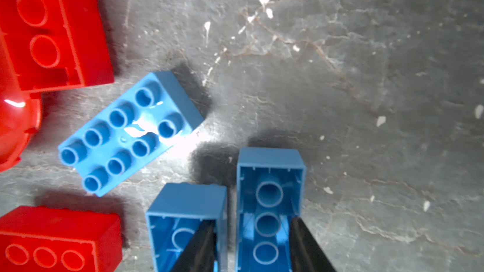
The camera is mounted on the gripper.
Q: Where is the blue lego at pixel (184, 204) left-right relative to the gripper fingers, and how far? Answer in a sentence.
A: The side offset from the fingertips to the blue lego at pixel (184, 204) works out to 31 millimetres left.
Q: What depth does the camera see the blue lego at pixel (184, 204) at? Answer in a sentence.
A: The estimated depth of the blue lego at pixel (184, 204) from the camera is 91 millimetres.
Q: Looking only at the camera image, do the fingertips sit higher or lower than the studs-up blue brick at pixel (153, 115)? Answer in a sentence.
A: In the camera image, the fingertips appear lower than the studs-up blue brick at pixel (153, 115).
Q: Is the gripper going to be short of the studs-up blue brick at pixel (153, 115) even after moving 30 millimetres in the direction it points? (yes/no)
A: no
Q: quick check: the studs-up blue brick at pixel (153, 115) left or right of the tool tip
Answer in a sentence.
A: With the gripper as reference, the studs-up blue brick at pixel (153, 115) sits to the left.
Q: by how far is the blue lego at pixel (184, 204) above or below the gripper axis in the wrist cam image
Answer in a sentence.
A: To line the gripper up with the blue lego at pixel (184, 204) in its own frame, it must move 11 millimetres up.
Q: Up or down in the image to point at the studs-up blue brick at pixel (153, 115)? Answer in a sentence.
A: In my own camera frame, to point at the studs-up blue brick at pixel (153, 115) I have to go up.
